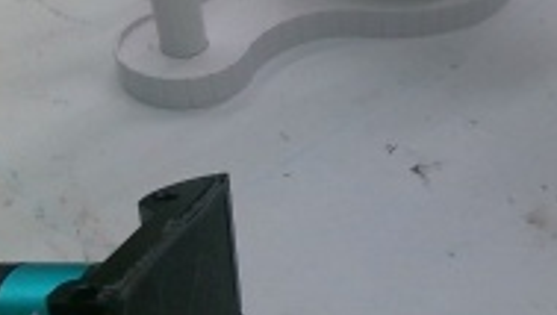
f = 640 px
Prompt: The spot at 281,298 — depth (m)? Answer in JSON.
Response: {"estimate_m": 0.215}

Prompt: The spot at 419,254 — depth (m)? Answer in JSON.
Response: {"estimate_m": 0.224}

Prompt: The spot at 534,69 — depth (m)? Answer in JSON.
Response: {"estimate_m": 0.302}

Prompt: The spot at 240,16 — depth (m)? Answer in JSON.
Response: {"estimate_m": 0.318}

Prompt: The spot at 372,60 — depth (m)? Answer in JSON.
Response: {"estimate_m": 0.311}

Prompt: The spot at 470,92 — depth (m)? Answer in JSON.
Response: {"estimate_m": 0.290}

